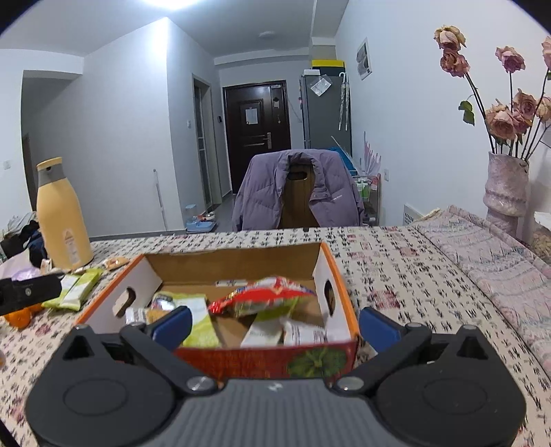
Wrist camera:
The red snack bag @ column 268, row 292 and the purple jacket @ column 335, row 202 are 94.6 cm apart.
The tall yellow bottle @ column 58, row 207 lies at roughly 47.2 cm from the camera.
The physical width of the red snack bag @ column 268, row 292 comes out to 3.4 cm.
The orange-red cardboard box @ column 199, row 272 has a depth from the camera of 44.3 cm.
